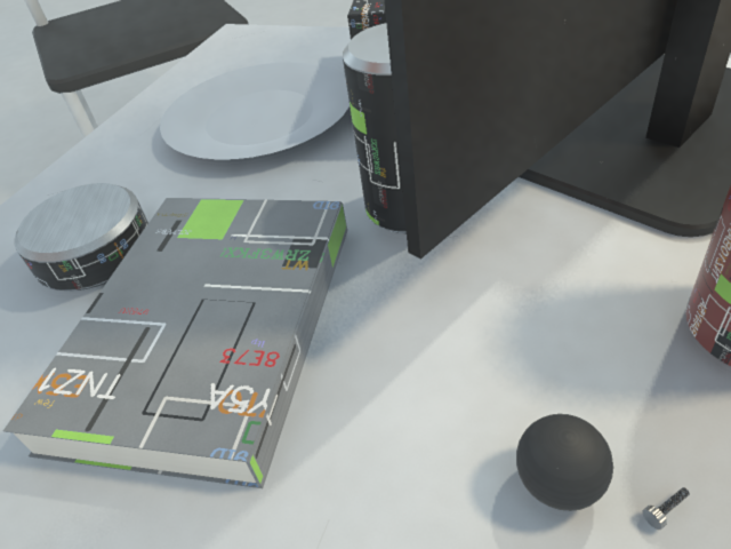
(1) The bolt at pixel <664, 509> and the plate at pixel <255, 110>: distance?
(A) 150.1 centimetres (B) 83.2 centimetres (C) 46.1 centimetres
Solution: C
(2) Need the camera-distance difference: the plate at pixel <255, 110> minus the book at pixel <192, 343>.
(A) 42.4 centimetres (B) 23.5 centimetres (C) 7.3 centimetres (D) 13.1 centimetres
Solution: B
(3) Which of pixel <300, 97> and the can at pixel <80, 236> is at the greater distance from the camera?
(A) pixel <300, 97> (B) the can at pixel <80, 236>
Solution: A
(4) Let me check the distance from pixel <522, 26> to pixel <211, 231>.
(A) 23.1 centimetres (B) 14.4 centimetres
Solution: A
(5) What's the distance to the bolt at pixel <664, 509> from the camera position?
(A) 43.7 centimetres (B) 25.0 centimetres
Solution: B
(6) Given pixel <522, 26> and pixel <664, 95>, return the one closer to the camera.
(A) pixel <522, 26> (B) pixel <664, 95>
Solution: A
